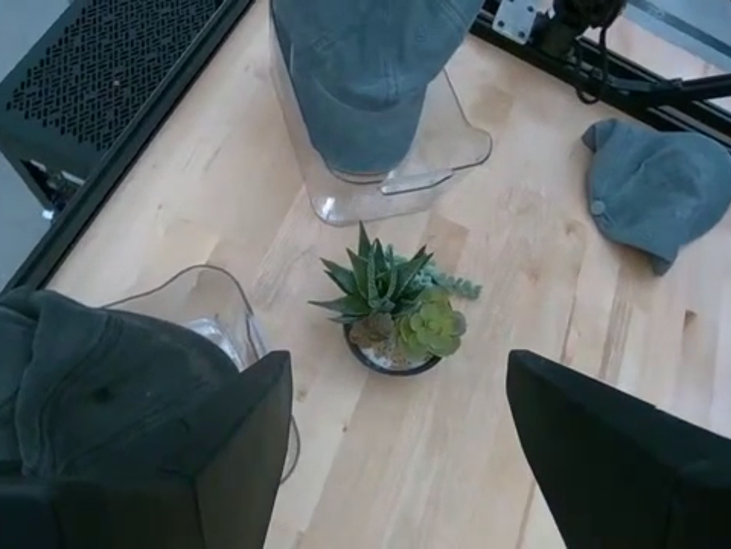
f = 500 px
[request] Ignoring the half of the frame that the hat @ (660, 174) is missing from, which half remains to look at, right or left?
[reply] Right
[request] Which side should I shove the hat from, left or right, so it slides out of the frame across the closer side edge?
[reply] Left
